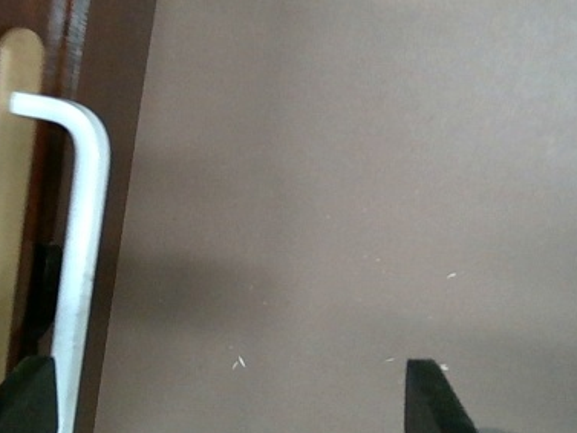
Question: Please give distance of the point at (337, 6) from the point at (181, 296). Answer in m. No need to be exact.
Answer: Approximately 0.19 metres.

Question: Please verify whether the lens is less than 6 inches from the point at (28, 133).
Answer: No.

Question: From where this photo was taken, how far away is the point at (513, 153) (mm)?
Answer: Approximately 337 millimetres.

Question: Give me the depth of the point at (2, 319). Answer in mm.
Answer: Approximately 204 millimetres.

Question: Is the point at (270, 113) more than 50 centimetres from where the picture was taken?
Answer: No.

